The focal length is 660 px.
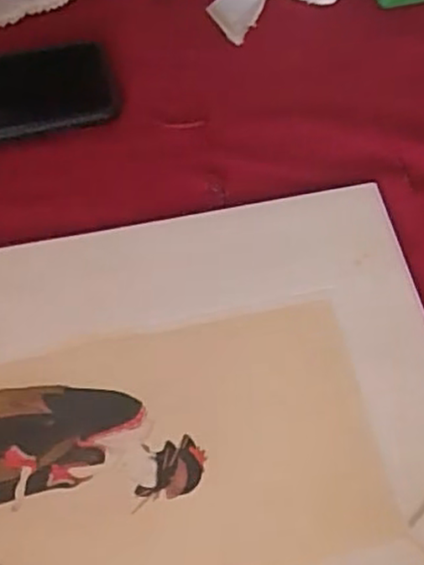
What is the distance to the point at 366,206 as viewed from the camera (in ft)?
1.43

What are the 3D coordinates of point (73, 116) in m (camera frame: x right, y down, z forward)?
(-0.099, -0.120, 0.488)

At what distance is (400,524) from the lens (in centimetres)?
34.1

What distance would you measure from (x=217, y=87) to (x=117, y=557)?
0.33 m

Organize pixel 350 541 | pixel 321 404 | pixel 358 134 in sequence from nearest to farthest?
pixel 350 541 < pixel 321 404 < pixel 358 134

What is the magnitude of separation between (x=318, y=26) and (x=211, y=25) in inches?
3.53

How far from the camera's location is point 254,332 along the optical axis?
40.1cm

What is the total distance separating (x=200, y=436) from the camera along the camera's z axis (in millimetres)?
371

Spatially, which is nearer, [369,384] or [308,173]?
[369,384]

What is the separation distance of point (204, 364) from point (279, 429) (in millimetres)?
58

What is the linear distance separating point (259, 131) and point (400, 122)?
0.10m

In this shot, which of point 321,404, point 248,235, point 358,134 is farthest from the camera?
point 358,134

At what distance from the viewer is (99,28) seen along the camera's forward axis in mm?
539

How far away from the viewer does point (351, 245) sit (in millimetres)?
423

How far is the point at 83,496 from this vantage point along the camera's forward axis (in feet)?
1.18

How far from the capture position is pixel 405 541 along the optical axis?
33.7 cm

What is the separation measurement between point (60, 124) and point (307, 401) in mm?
266

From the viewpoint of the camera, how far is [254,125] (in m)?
0.49

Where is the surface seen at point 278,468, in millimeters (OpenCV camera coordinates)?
(37, 101, 361)

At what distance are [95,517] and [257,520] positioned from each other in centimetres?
8.3

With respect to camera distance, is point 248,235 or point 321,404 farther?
point 248,235

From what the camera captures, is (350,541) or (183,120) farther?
(183,120)

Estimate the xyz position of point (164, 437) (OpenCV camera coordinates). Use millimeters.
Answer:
(-25, 85, 370)
